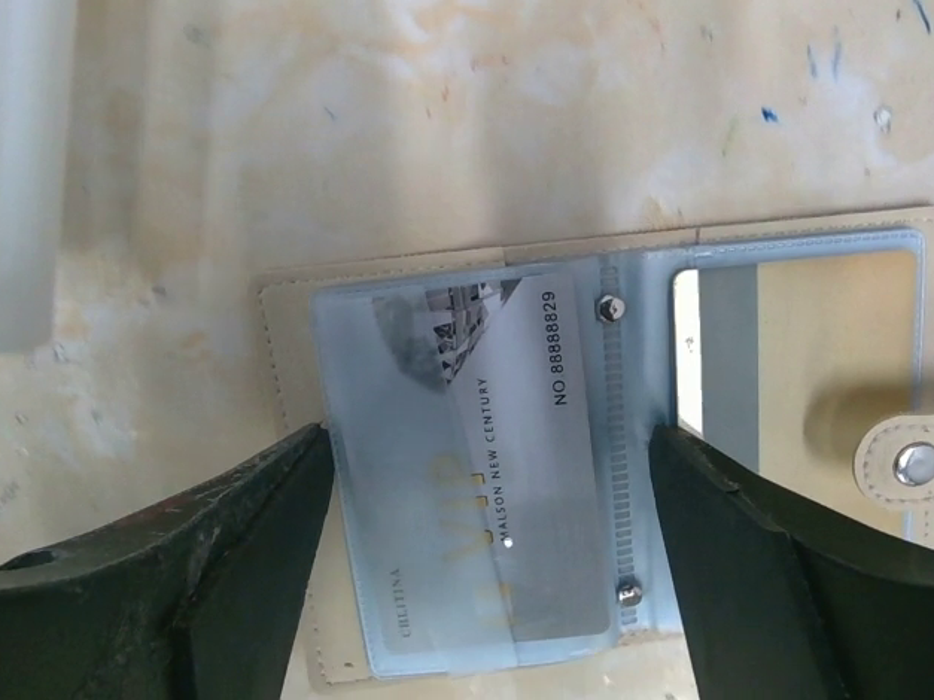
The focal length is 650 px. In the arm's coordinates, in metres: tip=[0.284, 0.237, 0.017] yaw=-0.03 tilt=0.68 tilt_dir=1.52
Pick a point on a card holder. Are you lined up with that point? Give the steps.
Card holder: pixel (828, 453)
Going straight down, the gripper lands at: (494, 432)
Gap right in the picture ~ 0.082 m
Gap up in the picture ~ -0.008 m
Picture right, in the arm's axes = (cos(yaw), sin(yaw)) = (cos(-0.03), sin(-0.03)) = (1.000, -0.030)
Picture up, in the arm's axes = (-sin(yaw), cos(yaw)) = (0.030, 1.000)
Move = gap right * picture right + gap up * picture up = 0.082 * (1.000, -0.030) + (-0.008) * (0.030, 1.000) = (0.082, -0.010) m
Target = tip + move = (0.284, 0.237) + (0.082, -0.010) = (0.366, 0.227) m
Length of the move = sqrt(0.082**2 + (-0.010)**2) = 0.083 m
Lined up (within 0.02 m)? 0.083 >= 0.02, so no
